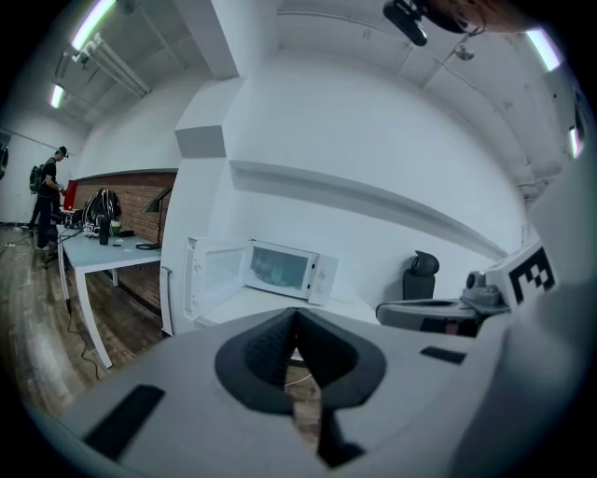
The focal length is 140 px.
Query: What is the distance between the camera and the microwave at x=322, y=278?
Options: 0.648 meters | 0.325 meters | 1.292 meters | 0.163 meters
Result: 0.648 meters
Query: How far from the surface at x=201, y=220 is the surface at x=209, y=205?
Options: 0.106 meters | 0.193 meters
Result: 0.106 meters
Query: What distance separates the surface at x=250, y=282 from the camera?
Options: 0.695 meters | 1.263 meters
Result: 0.695 meters
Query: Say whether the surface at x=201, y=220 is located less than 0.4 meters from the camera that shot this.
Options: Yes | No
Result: No
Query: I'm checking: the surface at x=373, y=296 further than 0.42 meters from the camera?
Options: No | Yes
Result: Yes
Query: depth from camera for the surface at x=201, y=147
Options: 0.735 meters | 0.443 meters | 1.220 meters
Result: 0.735 meters
